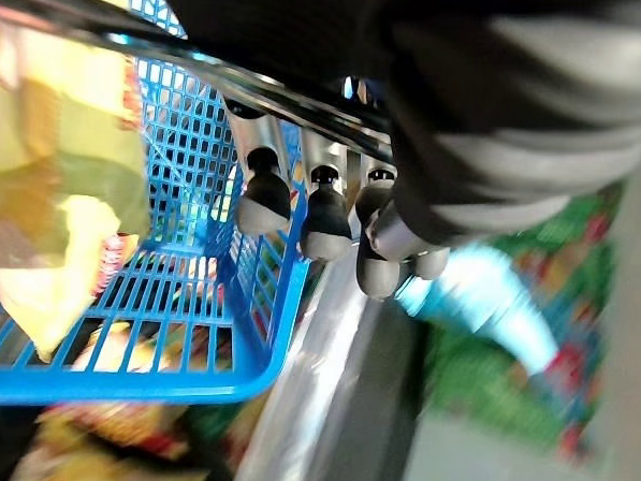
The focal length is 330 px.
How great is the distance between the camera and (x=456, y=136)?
0.186 feet

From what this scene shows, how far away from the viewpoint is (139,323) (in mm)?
261

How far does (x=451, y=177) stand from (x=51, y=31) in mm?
96

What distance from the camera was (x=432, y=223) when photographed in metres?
0.075

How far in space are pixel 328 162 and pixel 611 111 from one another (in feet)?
0.331

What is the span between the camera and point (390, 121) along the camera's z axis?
0.070 m

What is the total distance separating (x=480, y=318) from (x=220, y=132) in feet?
1.148

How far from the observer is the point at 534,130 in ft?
0.165

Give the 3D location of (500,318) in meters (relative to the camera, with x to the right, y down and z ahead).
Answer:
(0.205, 0.089, 0.372)

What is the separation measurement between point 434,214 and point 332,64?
0.038 metres

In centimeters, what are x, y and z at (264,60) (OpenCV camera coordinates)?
(-1.3, -4.2, 8.2)

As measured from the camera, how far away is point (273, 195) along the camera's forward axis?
0.404 ft

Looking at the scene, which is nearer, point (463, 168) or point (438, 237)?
point (463, 168)

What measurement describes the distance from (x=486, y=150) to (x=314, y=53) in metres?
0.041

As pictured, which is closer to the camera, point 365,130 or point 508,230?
point 508,230

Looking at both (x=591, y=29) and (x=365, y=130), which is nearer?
(x=591, y=29)

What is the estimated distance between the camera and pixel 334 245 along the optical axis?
0.120 metres

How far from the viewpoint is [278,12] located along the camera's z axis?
2.56 inches

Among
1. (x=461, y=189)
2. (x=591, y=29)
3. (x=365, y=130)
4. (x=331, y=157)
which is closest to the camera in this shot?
(x=591, y=29)

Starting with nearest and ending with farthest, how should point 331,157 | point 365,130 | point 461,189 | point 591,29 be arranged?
point 591,29 → point 461,189 → point 365,130 → point 331,157

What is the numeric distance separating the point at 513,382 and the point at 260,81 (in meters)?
0.426

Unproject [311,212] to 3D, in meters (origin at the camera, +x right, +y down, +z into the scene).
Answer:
(-0.003, -0.011, 0.130)

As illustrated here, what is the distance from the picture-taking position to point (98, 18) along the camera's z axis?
8.1cm
